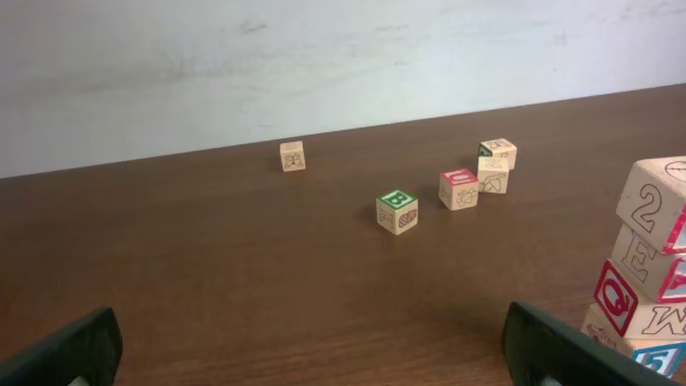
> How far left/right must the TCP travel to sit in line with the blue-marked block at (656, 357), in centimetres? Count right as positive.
17.6
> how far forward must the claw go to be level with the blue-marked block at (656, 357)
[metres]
0.069
